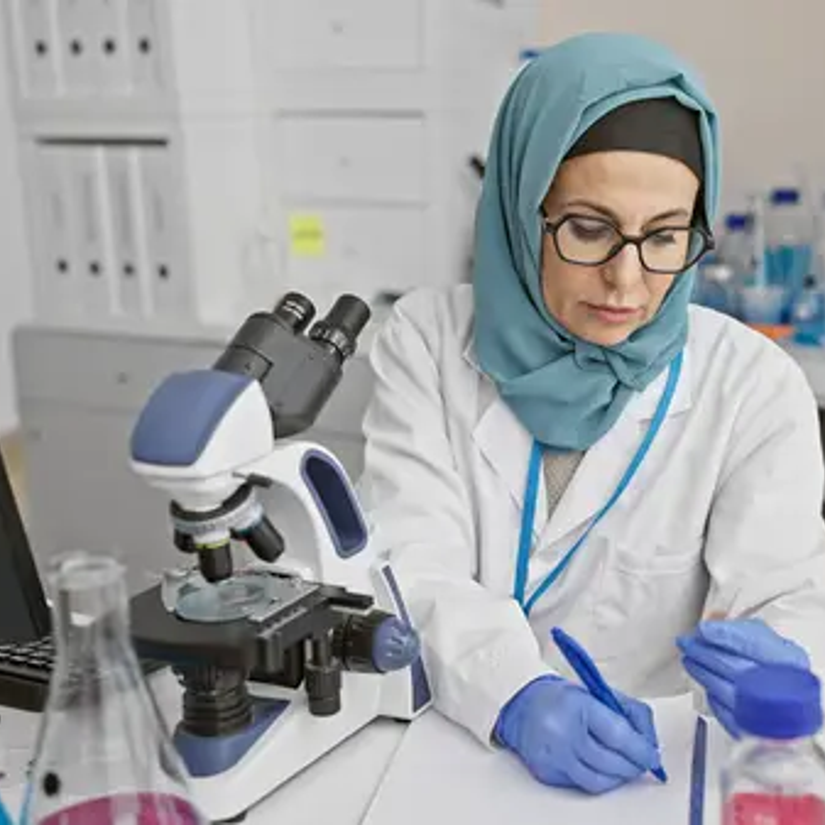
**Compare the depth of the blue latex glove at <578, 738> and the blue lanyard; which is closer to the camera?
1) the blue lanyard 2) the blue latex glove**
2)

**I need the length of the eyeglasses.
1) 0.26 m 2) 0.15 m**
2)

